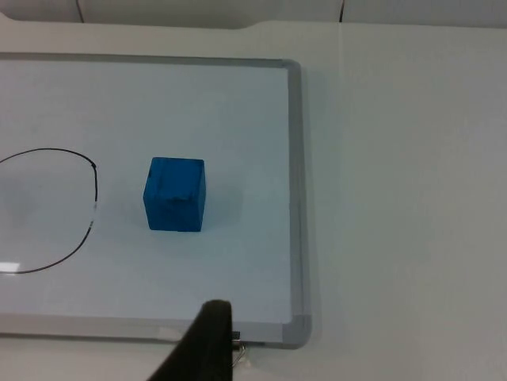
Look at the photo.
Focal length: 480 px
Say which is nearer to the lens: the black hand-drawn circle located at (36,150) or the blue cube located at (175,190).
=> blue cube
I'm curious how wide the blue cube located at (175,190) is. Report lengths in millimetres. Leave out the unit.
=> 58
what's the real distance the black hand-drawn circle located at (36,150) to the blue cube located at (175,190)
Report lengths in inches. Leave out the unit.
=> 8.1
